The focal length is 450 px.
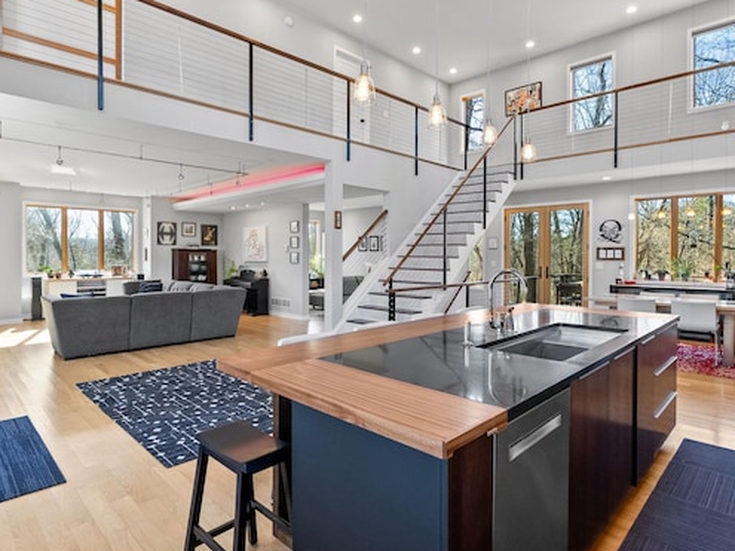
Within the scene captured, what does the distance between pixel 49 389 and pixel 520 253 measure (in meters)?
8.26

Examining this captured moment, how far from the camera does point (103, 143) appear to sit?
557cm

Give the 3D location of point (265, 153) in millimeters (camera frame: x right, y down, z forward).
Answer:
(-1354, -1613, 5910)

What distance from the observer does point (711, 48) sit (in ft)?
23.8

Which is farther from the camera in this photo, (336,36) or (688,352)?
(336,36)

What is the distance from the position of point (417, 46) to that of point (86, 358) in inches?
317

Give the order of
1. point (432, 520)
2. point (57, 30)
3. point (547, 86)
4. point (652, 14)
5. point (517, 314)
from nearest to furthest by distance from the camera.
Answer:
point (432, 520)
point (517, 314)
point (57, 30)
point (652, 14)
point (547, 86)

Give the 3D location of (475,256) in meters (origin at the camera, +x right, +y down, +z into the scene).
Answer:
(2.42, -0.44, 10.02)

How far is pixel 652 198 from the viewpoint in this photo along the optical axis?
777cm

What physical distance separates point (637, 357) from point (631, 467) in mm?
614

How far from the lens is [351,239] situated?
12124 millimetres

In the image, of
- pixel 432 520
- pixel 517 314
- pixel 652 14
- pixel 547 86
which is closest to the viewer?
pixel 432 520

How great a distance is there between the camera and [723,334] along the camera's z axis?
5.60 m

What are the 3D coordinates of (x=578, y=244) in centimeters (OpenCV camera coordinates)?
(407, -61, 866)

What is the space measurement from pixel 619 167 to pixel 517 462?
6.85m

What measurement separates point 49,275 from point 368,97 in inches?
365

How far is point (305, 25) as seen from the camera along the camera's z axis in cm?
803

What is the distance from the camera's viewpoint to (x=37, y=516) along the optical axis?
241cm

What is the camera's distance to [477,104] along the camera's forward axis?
10.3 metres

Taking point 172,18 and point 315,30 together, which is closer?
point 172,18

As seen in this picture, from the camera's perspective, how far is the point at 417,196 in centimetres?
785

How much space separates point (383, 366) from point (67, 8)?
7360 mm

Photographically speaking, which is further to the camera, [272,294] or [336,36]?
[272,294]
